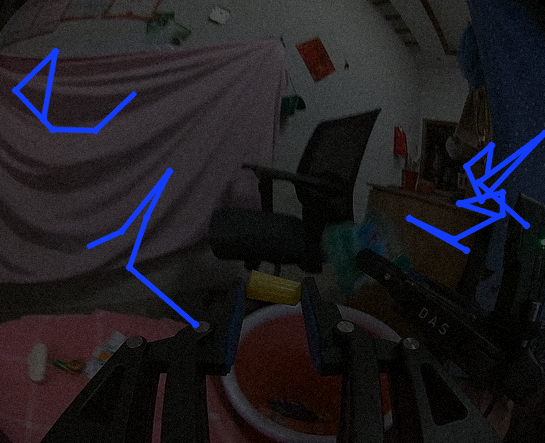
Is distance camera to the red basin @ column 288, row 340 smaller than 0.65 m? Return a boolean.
True

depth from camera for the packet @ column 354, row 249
0.175 m

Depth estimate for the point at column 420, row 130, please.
2.962 m

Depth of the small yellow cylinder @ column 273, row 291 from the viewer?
0.117 m

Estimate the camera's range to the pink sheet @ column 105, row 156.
0.680 m

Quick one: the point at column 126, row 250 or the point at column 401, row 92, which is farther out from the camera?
The point at column 401, row 92

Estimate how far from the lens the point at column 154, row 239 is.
0.913 m

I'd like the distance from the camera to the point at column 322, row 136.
0.958 m

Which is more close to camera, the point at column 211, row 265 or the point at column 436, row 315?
The point at column 436, row 315

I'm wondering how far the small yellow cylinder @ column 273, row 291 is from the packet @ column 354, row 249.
0.090 m

